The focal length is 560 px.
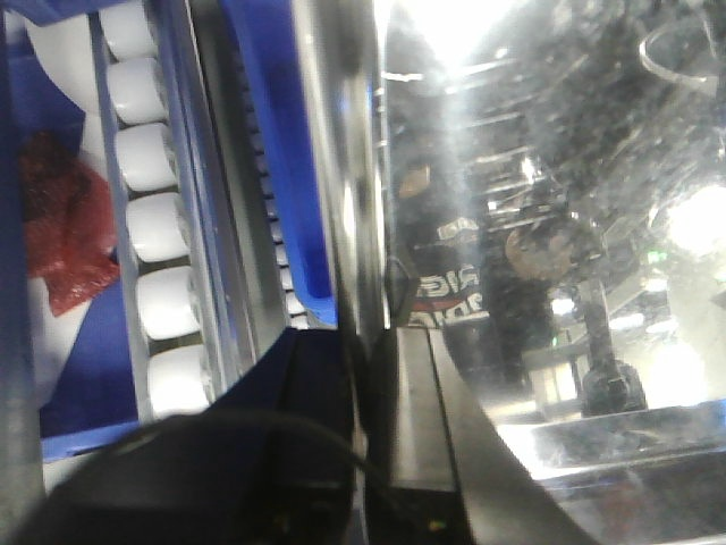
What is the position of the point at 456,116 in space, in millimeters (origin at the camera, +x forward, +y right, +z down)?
(119, 22, -28)

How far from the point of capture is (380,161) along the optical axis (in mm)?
103

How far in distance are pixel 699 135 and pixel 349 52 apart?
122 mm

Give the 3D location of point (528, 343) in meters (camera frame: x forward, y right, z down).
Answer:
(0.218, 0.068, 0.037)

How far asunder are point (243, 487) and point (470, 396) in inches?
1.78

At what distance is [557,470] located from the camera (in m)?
0.288

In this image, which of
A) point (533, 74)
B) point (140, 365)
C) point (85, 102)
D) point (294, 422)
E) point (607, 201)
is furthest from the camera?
point (85, 102)

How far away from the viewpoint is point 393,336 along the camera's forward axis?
0.364 feet

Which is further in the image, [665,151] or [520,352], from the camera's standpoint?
[520,352]

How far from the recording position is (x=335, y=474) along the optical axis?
0.247 feet

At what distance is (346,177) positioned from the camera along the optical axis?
3.39 inches

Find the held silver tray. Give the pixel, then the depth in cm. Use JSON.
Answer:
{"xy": [522, 226], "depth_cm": 16.3}

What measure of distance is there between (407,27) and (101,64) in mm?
246

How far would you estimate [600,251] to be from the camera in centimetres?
18.8

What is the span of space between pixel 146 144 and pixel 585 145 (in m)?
0.171

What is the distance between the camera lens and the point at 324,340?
4.27 inches

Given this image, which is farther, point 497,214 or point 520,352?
point 520,352

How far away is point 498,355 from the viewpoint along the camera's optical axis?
225mm
